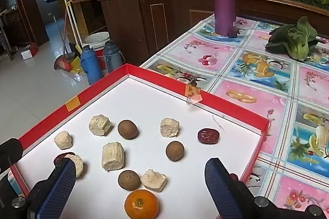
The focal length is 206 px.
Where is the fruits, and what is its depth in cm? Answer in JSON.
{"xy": [113, 155], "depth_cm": 22.0}
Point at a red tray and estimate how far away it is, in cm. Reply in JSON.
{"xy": [229, 110], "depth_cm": 26.1}
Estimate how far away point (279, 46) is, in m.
0.378
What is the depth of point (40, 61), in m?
2.639
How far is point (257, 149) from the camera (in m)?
0.203
